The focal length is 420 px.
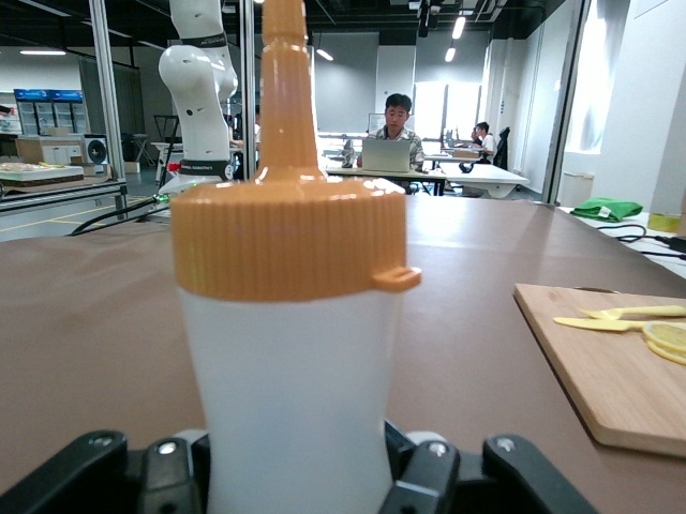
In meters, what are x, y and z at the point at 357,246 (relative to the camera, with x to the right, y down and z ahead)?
(0.002, -0.002, 0.074)

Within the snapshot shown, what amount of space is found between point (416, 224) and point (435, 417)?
2.561 feet

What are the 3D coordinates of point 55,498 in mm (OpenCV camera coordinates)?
(-60, 50, 86)

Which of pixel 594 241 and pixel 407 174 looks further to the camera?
pixel 407 174

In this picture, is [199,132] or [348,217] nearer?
[348,217]

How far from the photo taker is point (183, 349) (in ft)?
1.39

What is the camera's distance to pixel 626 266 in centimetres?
78.2

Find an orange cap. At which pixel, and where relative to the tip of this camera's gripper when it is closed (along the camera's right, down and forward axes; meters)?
(291, 241), offset (0.002, -0.063, -0.093)

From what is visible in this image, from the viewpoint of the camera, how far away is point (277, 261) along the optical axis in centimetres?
7.1

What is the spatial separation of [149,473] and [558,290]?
60.2 cm

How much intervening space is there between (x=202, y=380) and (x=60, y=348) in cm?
42.7

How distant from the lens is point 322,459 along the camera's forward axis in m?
0.08

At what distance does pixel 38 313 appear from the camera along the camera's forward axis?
0.49 m

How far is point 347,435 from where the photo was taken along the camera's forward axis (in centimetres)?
8.3

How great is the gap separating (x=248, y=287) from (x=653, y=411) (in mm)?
381

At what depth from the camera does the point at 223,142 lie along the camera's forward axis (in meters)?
1.00

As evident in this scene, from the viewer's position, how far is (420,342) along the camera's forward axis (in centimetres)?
46.1

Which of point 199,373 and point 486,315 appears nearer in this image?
point 199,373
